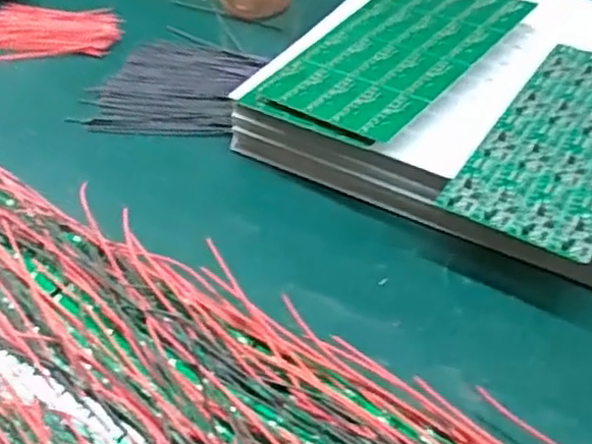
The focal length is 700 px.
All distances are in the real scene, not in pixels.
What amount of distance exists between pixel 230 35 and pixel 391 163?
232 mm

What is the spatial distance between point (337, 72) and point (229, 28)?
177 millimetres

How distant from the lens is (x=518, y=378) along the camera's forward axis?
340 millimetres

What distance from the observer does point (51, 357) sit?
34.8 cm

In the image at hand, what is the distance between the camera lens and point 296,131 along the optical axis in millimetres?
433

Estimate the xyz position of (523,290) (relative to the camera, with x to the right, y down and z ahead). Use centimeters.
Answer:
(12.1, 3.6, 37.6)

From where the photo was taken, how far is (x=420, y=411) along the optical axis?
31.9 cm

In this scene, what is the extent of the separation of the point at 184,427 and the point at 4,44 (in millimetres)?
397

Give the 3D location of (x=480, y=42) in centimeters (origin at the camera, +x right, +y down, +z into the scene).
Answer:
(12.0, -11.7, 45.1)

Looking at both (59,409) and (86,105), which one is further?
(86,105)

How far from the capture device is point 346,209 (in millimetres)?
429

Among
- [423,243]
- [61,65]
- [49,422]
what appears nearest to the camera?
[49,422]

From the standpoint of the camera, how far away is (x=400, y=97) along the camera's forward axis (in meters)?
0.41

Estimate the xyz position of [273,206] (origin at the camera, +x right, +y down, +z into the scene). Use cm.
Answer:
(-1.4, -1.0, 43.0)

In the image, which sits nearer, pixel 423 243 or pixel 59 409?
pixel 59 409

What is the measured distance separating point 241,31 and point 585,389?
385 mm

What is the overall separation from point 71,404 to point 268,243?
13.9 cm

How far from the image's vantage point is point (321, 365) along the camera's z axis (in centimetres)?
33.7

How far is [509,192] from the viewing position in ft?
1.23

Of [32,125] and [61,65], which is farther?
[61,65]

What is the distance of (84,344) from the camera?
355 mm

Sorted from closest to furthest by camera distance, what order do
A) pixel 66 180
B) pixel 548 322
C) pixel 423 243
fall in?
pixel 548 322, pixel 423 243, pixel 66 180

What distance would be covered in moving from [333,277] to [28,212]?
187mm
